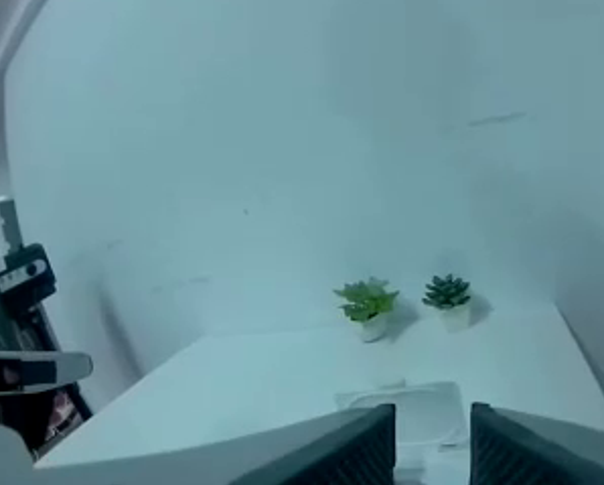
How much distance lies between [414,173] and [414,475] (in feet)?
1.27

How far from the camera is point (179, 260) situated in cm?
74.7

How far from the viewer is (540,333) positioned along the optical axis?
302 millimetres

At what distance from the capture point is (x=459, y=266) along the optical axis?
42.1cm

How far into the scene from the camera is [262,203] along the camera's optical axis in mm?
586

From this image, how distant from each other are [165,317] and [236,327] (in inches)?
10.11

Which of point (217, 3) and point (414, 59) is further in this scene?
point (217, 3)

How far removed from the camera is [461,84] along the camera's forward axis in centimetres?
36.5

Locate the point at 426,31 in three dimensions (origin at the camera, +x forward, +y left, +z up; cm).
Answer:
(37.5, -15.3, 31.3)

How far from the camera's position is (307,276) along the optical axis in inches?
22.51

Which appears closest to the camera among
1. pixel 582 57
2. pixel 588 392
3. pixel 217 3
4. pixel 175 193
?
pixel 588 392

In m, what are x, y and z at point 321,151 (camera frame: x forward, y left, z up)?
(0.502, -0.026, 0.147)

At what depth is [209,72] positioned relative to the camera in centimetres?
59.2

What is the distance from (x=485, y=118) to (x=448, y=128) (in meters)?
0.06

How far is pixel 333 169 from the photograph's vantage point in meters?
0.50

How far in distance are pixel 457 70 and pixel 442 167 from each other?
5.71 inches

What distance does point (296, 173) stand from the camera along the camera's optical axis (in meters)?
0.54

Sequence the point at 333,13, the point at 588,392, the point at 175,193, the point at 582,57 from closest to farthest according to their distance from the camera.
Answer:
the point at 588,392 → the point at 582,57 → the point at 333,13 → the point at 175,193

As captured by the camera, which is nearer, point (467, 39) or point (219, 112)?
point (467, 39)

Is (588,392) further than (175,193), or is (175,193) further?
(175,193)

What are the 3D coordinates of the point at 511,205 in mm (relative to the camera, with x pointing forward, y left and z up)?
(359, -288, 56)

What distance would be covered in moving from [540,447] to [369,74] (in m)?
0.49

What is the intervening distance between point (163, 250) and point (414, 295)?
59.5 cm
